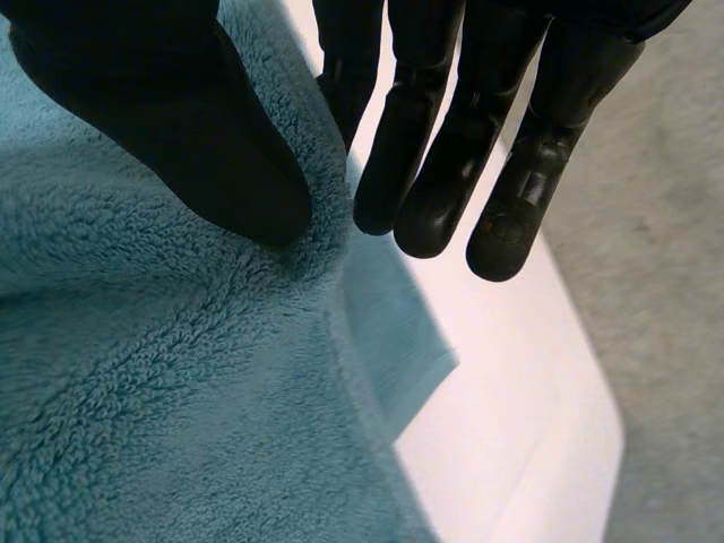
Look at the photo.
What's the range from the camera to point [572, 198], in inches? 21.7
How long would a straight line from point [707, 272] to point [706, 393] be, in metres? 0.145
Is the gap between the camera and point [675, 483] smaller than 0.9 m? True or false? True
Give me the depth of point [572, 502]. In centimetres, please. 41.0
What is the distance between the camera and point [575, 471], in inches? 17.1
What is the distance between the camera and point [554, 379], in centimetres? 47.4
